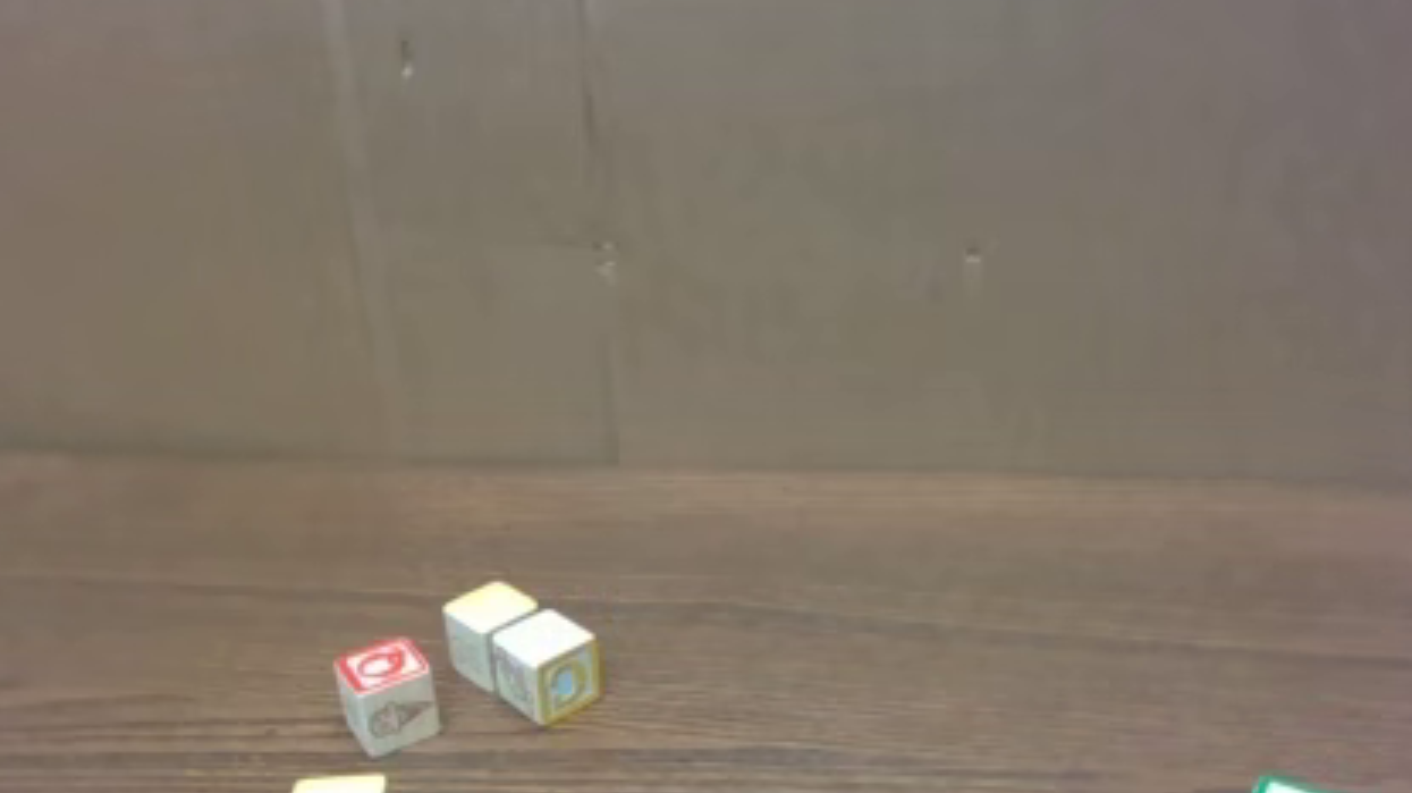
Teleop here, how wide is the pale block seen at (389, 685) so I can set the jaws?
1.4 inches

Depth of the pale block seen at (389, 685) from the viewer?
16.4 inches

